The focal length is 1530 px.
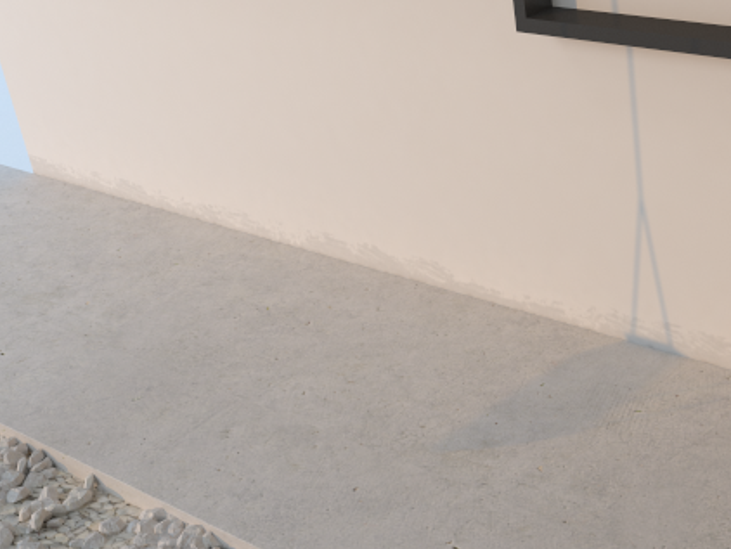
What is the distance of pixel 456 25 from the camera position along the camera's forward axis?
3661mm

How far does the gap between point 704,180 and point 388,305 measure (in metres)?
1.04

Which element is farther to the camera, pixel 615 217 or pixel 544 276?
pixel 544 276

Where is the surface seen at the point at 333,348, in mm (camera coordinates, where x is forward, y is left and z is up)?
(3860, 80, -187)

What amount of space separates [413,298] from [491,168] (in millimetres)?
462

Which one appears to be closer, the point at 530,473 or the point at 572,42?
the point at 530,473

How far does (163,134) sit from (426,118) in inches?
46.5

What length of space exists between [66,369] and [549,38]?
1.50 metres

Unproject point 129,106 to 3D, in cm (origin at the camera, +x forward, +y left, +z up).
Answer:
(485, 72, 50)

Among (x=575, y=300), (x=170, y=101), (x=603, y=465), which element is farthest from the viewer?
(x=170, y=101)

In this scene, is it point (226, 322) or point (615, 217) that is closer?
point (615, 217)

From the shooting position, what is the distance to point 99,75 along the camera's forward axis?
16.1ft

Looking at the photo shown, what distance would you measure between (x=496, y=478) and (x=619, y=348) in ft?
1.96

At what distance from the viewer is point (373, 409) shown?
354 cm

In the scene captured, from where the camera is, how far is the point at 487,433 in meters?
3.35

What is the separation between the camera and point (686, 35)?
306 cm

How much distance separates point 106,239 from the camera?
4794 millimetres

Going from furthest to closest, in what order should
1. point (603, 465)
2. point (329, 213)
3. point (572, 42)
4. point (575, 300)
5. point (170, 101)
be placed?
point (170, 101)
point (329, 213)
point (575, 300)
point (572, 42)
point (603, 465)

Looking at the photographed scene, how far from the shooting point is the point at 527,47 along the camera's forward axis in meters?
3.52

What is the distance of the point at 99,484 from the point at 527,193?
1.22 m

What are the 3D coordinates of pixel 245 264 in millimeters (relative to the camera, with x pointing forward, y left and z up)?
(4444, 341, 25)

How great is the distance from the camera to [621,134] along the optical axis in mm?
3412

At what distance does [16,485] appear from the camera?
3579 millimetres
